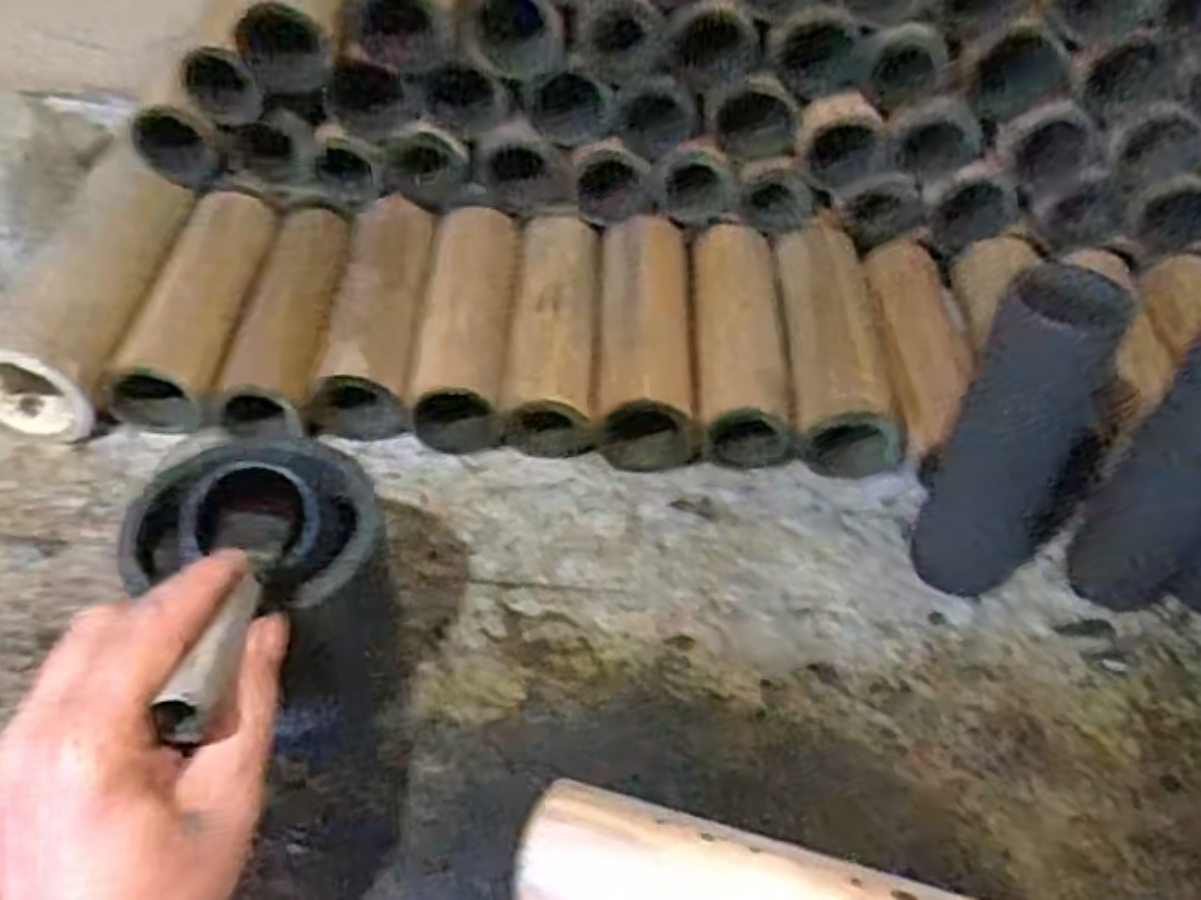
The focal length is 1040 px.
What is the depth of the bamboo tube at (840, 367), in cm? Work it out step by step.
Endpoints: (812, 225), (858, 478)
Real size: about 15.7 cm
Size in pixels = sqrt((858 - 812)^2 + (478 - 225)^2) = 257 px
Distance = focal length * real size / size in pixels = 1040 * 15.7 / 257 = 63.5 cm
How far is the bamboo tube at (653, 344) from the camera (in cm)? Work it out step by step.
Endpoints: (647, 216), (647, 471)
Real size: about 15.7 cm
Size in pixels = 471 - 216 = 255 px
Distance = focal length * real size / size in pixels = 1040 * 15.7 / 255 = 64.0 cm
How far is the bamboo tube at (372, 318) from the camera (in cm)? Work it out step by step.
Endpoints: (410, 202), (350, 440)
Real size: about 15.1 cm
Size in pixels = sqrt((410 - 350)^2 + (440 - 202)^2) = 245 px
Distance = focal length * real size / size in pixels = 1040 * 15.1 / 245 = 64.1 cm
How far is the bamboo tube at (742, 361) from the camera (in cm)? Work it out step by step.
Endpoints: (732, 224), (748, 468)
Real size: about 15.0 cm
Size in pixels = sqrt((748 - 732)^2 + (468 - 224)^2) = 245 px
Distance = focal length * real size / size in pixels = 1040 * 15.0 / 245 = 63.7 cm
